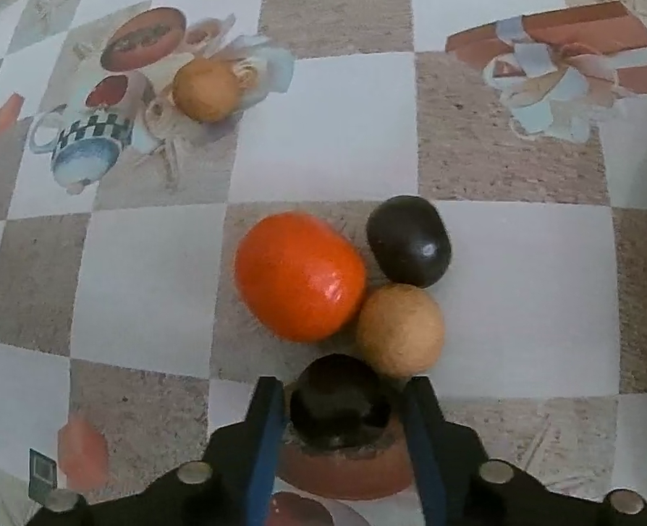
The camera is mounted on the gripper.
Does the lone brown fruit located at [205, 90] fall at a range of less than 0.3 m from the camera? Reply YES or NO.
YES
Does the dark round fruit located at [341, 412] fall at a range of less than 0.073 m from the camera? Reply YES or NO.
NO
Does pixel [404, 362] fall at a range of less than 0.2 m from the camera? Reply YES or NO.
YES
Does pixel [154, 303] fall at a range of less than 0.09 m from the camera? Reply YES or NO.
NO
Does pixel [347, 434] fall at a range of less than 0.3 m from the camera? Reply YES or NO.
YES
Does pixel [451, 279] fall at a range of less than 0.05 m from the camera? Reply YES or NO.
NO
